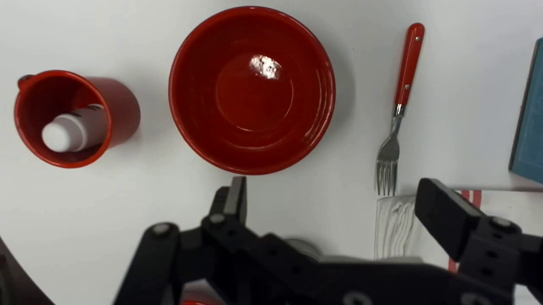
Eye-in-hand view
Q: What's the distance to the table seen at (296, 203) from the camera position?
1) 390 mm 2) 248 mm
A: 1)
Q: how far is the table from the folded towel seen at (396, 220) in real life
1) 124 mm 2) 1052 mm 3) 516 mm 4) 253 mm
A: 1)
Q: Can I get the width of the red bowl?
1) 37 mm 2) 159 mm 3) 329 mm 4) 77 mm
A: 2)
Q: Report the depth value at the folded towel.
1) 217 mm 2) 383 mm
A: 2)
